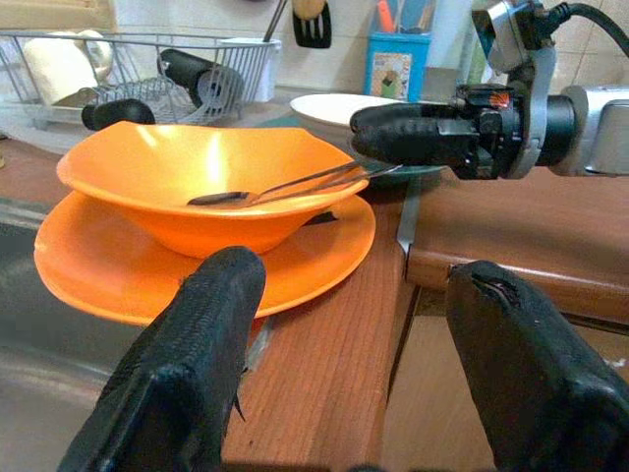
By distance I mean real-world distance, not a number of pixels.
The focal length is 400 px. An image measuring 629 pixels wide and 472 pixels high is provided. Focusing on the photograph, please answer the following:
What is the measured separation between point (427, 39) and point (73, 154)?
585 mm

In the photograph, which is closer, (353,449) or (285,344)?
(353,449)

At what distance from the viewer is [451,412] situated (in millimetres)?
425

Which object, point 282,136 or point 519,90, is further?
point 282,136

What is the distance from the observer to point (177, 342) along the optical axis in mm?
62

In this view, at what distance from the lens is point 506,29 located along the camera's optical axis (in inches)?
8.87

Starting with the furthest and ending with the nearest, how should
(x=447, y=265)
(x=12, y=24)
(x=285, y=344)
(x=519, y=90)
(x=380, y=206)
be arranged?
(x=12, y=24)
(x=380, y=206)
(x=447, y=265)
(x=519, y=90)
(x=285, y=344)

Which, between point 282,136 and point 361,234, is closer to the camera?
point 361,234

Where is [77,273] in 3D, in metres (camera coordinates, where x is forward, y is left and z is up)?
(0.205, 0.125, -0.019)

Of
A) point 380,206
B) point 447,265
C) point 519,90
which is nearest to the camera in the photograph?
point 519,90

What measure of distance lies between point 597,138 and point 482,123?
80 millimetres

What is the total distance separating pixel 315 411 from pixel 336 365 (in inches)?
1.14

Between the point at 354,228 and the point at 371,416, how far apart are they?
0.146 m

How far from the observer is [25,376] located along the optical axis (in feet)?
1.211

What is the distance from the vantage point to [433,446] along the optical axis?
45.7 centimetres

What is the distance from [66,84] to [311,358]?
493 mm

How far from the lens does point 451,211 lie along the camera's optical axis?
0.373 m

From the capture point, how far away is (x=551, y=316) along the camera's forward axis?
0.233 ft

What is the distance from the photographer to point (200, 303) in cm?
7.0

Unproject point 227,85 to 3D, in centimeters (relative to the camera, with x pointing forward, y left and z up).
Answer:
(59.1, 13.4, 22.6)

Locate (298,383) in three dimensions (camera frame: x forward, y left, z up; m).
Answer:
(0.187, 0.009, -0.069)

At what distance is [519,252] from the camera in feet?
1.045

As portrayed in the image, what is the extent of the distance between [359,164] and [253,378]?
6.33 inches
